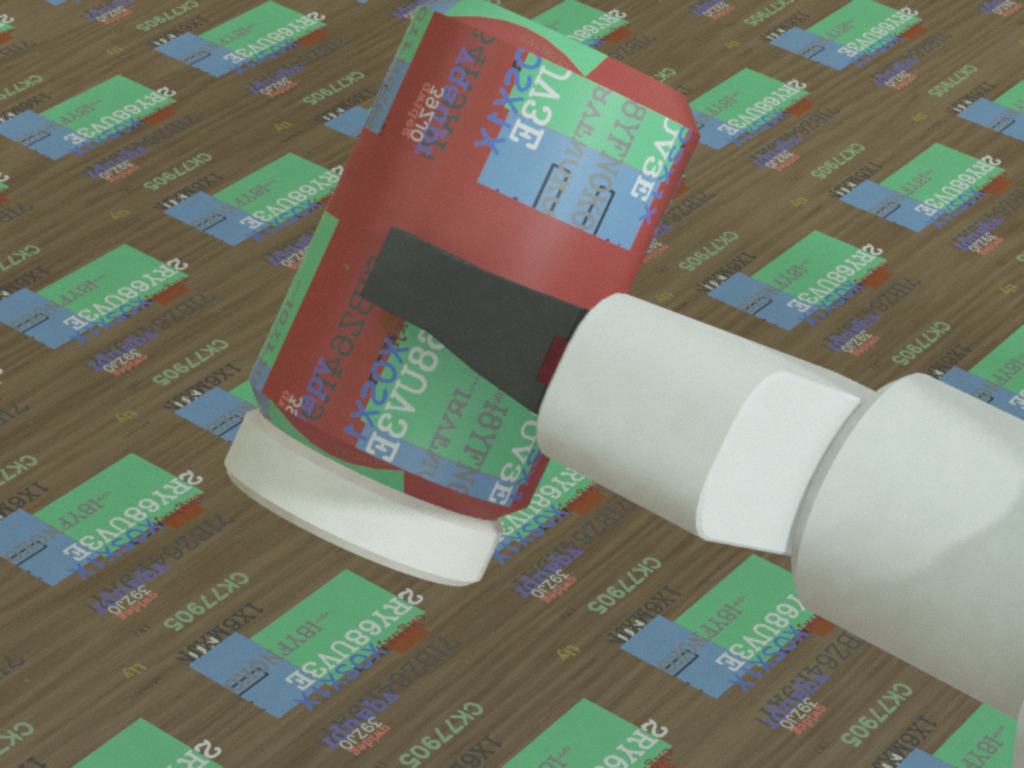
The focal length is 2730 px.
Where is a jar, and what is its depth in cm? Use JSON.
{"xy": [496, 193], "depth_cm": 53.3}
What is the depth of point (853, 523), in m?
0.50
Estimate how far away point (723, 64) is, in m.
2.28
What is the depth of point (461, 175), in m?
0.53
